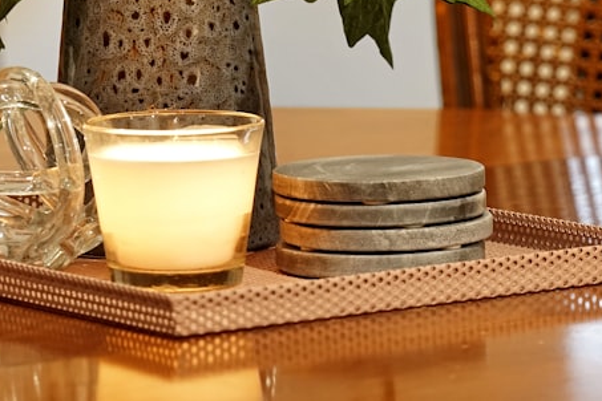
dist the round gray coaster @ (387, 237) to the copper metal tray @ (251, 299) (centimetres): 8.1
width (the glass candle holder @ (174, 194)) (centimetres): 8.1
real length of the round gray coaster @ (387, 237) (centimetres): 9.6
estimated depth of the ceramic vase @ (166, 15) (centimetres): 138.7
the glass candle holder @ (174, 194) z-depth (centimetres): 125.7
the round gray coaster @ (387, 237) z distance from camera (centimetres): 128.2
